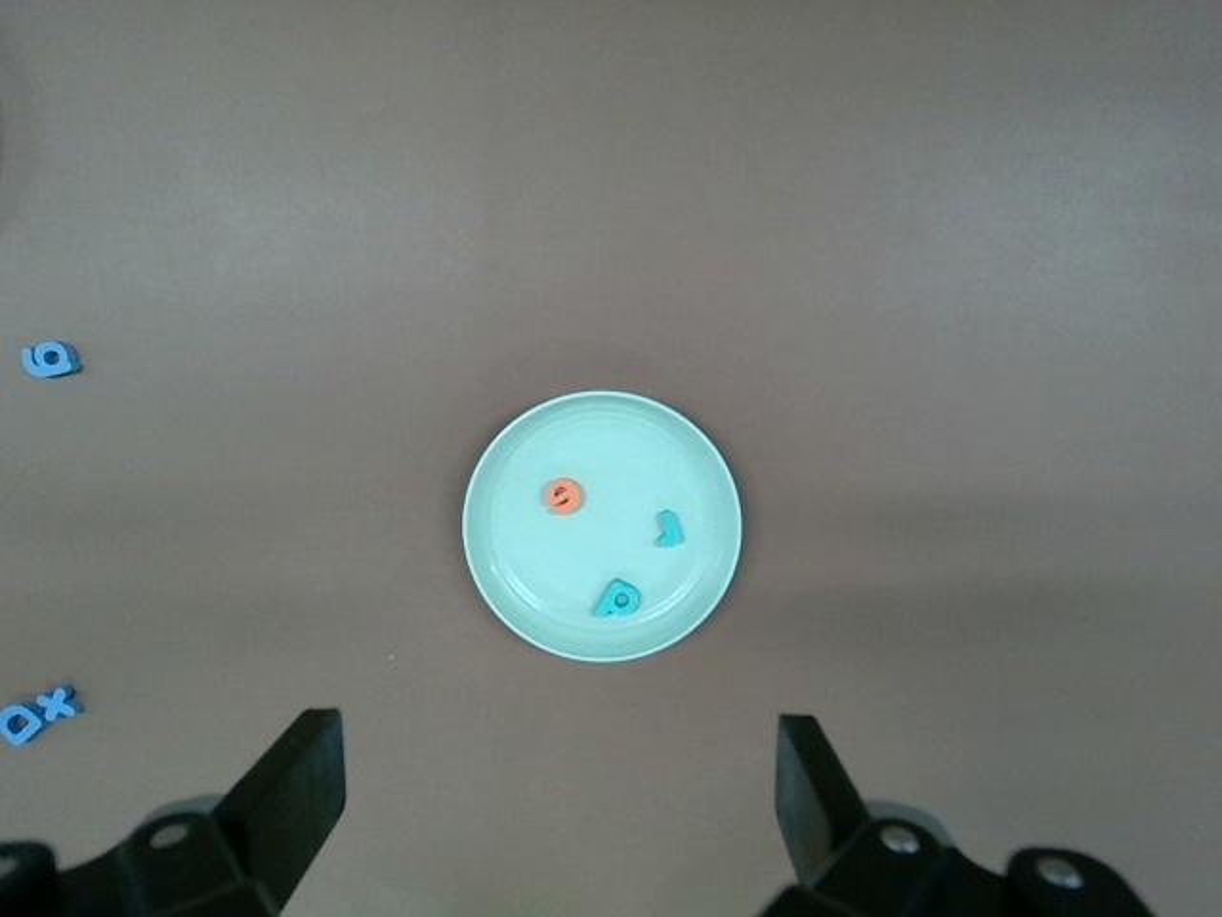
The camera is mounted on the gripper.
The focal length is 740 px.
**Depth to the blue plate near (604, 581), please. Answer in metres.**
0.552 m.

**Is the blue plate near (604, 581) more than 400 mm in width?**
No.

